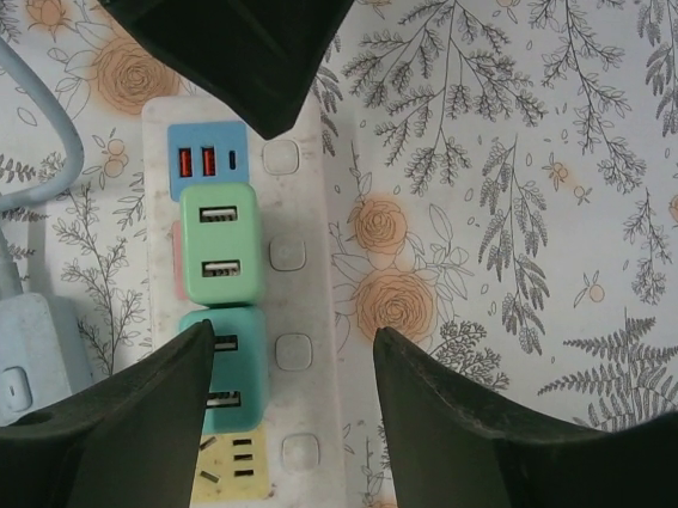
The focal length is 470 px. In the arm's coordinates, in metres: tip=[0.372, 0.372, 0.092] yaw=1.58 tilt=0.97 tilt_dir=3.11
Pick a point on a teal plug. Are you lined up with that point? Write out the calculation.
Teal plug: at (236, 367)
Spot straight below the gripper: (286, 332)
Gap right in the image ≈ -0.018 m
Gap up in the image ≈ -0.011 m
Image right, in the arm's axes = (cos(yaw), sin(yaw)) = (cos(1.58), sin(1.58)) = (-0.009, 1.000)
Image up, in the arm's axes = (-sin(yaw), cos(yaw)) = (-1.000, -0.009)
Move = gap right * image right + gap up * image up = -0.018 * (-0.009, 1.000) + (-0.011) * (-1.000, -0.009) = (0.011, -0.018) m
Target = tip + move = (0.372, 0.372) + (0.011, -0.018) = (0.383, 0.354) m
Distance to move = sqrt(0.011^2 + (-0.018)^2) = 0.021 m
Lined up (within 0.02 m)? 0.021 >= 0.02, so no
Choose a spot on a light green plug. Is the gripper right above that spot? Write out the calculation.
Light green plug: at (219, 244)
Spot straight below the gripper: (286, 332)
Gap right in the image ≈ -0.024 m
Gap up in the image ≈ 0.030 m
Image right, in the arm's axes = (cos(yaw), sin(yaw)) = (cos(1.58), sin(1.58)) = (-0.009, 1.000)
Image up, in the arm's axes = (-sin(yaw), cos(yaw)) = (-1.000, -0.009)
Move = gap right * image right + gap up * image up = -0.024 * (-0.009, 1.000) + 0.030 * (-1.000, -0.009) = (-0.030, -0.024) m
Target = tip + move = (0.372, 0.372) + (-0.030, -0.024) = (0.342, 0.348) m
Distance to move = sqrt((-0.030)^2 + (-0.024)^2) = 0.038 m
Lined up (within 0.02 m)? 0.038 >= 0.02, so no
